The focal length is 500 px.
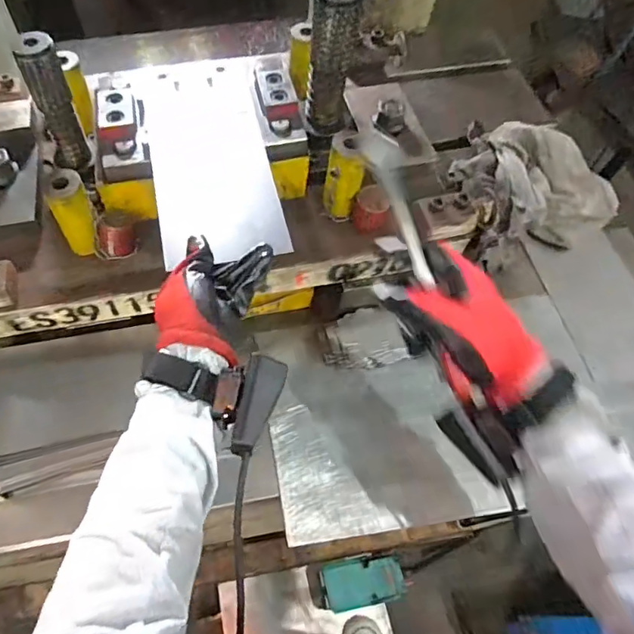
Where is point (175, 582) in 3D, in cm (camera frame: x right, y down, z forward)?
(-8.8, 16.1, 30.2)

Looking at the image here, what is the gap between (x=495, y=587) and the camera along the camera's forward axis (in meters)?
1.43

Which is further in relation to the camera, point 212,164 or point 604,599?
point 212,164

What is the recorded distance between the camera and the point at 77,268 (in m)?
0.57

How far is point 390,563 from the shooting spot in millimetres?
1254

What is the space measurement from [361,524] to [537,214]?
1.604ft

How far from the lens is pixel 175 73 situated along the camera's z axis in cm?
58.3

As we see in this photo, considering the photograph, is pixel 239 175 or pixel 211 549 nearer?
pixel 239 175

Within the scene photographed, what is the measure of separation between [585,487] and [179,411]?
0.28 metres

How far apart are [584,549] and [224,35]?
140.3 cm

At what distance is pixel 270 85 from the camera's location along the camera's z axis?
570mm

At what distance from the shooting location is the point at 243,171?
1.704 feet

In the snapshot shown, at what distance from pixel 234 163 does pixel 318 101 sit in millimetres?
142

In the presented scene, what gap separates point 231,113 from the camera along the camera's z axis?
1.829 ft

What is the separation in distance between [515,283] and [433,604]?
1076 mm

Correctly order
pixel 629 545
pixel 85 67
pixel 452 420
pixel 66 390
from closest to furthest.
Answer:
pixel 629 545 < pixel 452 420 < pixel 66 390 < pixel 85 67

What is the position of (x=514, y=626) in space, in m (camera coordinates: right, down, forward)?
(0.492, 0.794, 1.400)

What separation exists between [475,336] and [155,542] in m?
0.26

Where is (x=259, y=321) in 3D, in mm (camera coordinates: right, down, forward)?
(-81, 4, 653)

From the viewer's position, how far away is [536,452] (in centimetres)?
38.9

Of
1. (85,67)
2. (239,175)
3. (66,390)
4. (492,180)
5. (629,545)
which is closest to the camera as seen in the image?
(629,545)

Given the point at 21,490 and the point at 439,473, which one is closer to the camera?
the point at 21,490

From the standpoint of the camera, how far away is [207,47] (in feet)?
4.22
